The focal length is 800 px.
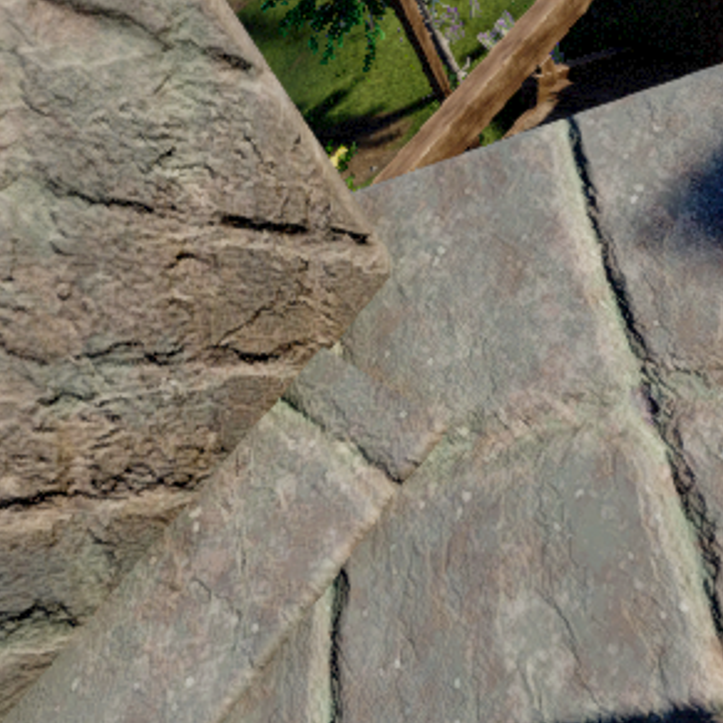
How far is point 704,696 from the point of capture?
2.77 ft

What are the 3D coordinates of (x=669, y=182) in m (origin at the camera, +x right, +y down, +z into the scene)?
(0.48, -0.28, 1.18)

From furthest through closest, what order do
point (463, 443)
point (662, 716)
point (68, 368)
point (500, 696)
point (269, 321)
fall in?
point (269, 321)
point (463, 443)
point (68, 368)
point (500, 696)
point (662, 716)

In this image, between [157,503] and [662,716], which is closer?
[662,716]

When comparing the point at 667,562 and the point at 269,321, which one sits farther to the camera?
the point at 269,321

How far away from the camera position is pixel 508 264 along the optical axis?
4.07 feet

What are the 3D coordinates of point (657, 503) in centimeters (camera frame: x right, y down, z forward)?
(35, 16, 95)

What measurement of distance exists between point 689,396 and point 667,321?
0.12m

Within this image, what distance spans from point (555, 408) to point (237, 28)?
66 cm

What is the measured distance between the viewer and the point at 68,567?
116 cm

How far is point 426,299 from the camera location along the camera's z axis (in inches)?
50.3

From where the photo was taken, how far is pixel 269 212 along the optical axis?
3.67ft

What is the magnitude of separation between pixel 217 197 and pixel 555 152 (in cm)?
61

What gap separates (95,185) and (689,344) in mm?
776

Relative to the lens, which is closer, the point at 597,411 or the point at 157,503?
the point at 597,411

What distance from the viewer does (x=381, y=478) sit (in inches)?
44.4

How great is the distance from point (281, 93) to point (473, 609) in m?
0.72

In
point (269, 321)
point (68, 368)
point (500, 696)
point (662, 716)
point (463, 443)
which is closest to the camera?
point (662, 716)

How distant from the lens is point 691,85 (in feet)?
4.15

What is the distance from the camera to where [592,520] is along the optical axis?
98 centimetres

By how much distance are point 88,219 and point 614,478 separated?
28.0 inches

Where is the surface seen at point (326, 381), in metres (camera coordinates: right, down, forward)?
(-0.05, 0.02, 1.26)

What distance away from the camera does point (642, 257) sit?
1136 millimetres
